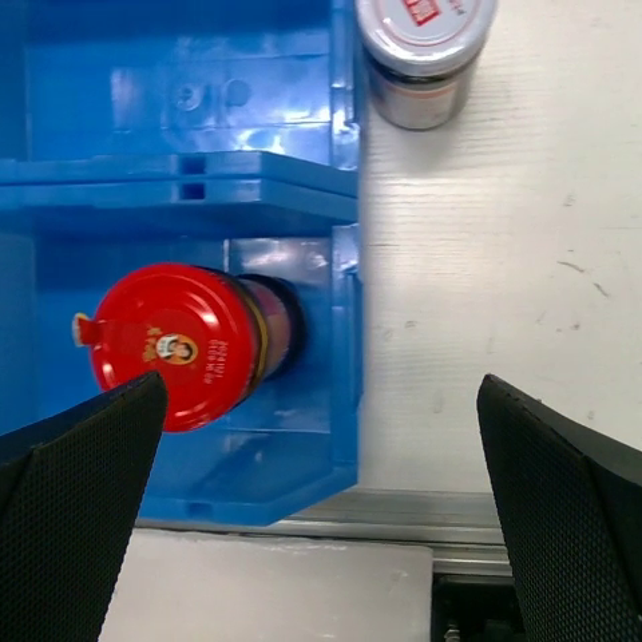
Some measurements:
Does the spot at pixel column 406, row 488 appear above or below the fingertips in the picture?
Below

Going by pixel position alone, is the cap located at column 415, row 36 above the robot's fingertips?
Yep

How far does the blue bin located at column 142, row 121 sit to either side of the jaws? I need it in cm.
12.5 centimetres to the left

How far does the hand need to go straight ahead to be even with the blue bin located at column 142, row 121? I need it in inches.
About 9.2 inches

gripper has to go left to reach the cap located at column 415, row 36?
Nope

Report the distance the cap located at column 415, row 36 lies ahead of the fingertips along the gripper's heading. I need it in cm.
About 15.8 centimetres

